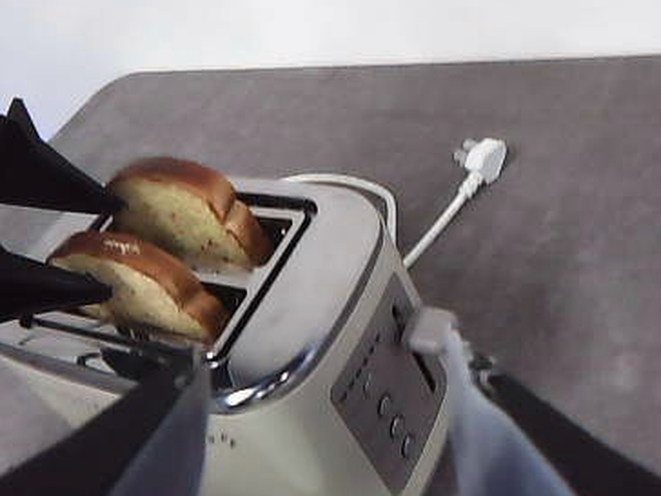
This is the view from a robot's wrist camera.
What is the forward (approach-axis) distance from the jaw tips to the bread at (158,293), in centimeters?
It's 27.4 cm.
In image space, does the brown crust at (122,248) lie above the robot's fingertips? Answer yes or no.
Yes.
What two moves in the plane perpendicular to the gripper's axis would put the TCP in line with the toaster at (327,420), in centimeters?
To line the gripper up with the toaster at (327,420) in its own frame, it should move 0.2 cm to the left and 17.7 cm down.
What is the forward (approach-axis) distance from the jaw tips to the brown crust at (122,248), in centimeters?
It's 29.0 cm.
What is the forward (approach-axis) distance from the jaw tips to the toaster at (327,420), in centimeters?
It's 23.1 cm.
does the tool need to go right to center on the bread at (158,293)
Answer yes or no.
no
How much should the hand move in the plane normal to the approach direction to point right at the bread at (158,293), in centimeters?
Aligning the claw with the bread at (158,293) in the gripper's frame takes 9.1 cm to the left and 12.7 cm down.
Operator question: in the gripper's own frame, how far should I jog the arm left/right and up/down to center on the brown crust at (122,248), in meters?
Move 0.113 m to the left and 0.108 m down.
